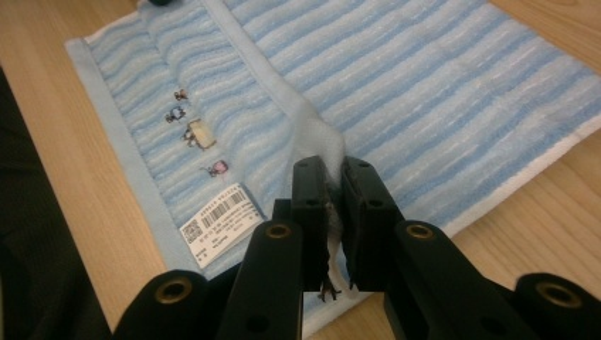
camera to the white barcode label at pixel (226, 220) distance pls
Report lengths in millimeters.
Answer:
About 169 millimeters from the camera.
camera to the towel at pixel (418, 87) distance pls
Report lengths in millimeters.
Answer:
About 194 millimeters from the camera.
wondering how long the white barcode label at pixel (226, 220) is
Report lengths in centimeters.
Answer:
Maybe 4.1 centimeters.
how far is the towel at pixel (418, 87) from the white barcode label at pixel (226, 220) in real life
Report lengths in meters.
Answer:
I get 0.143 meters.
